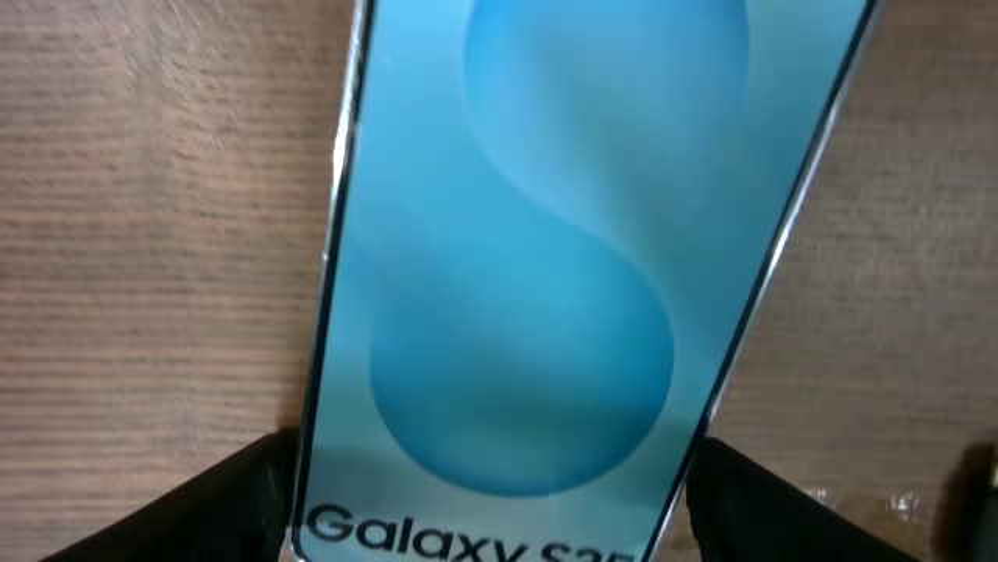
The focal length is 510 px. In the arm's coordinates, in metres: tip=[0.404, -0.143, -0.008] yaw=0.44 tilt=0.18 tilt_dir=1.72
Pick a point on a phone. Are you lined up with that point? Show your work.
Phone: pixel (580, 138)
Going straight down, the gripper lands at: (494, 462)
Error right in the image ≈ 0.012 m
Error up in the image ≈ 0.058 m
Image right, in the arm's axes = (cos(yaw), sin(yaw)) = (cos(0.44), sin(0.44)) = (0.905, 0.426)
Image up, in the arm's axes = (-sin(yaw), cos(yaw)) = (-0.426, 0.905)
Move = error right · image right + error up · image up = 0.012 · (0.905, 0.426) + 0.058 · (-0.426, 0.905) = (-0.014, 0.058) m
Goal = tip + move = (0.404, -0.143) + (-0.014, 0.058) = (0.390, -0.085) m
Length of the move = √((-0.014)² + 0.058²) = 0.060 m
Lined up (within 0.02 m)? 0.060 ≥ 0.02, so no
